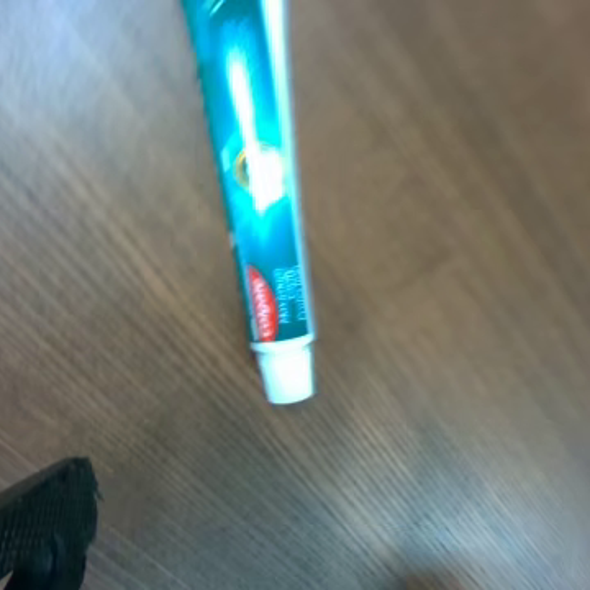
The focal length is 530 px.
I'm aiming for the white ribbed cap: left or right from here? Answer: left
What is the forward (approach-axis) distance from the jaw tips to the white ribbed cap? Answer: 7.6 cm
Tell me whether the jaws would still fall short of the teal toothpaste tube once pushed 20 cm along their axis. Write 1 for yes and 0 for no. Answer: 0
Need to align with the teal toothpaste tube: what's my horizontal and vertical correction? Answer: left: 3.4 cm and up: 7.5 cm
